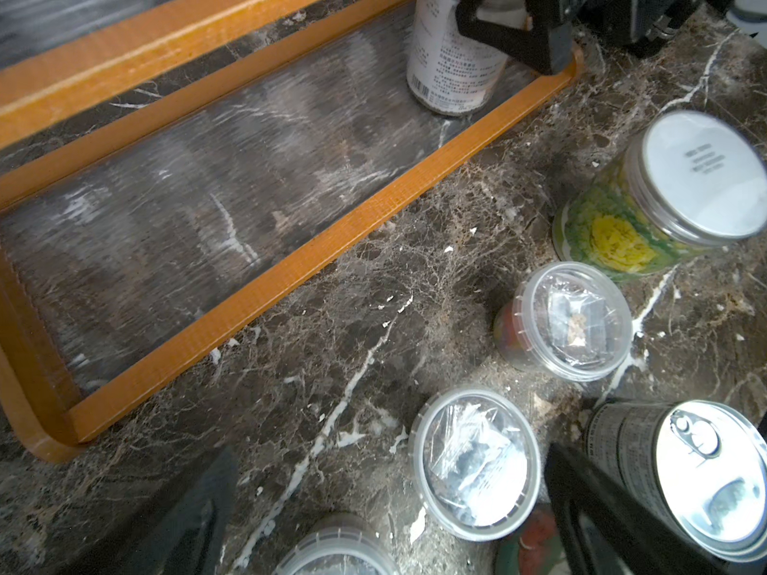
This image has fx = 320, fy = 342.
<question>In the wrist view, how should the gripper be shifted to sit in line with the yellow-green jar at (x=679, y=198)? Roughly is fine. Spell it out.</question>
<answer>seventeen centimetres to the right, four centimetres up</answer>
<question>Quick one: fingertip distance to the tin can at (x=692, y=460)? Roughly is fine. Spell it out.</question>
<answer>twenty centimetres</answer>
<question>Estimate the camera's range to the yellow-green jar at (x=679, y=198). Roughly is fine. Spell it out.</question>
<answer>nineteen centimetres</answer>
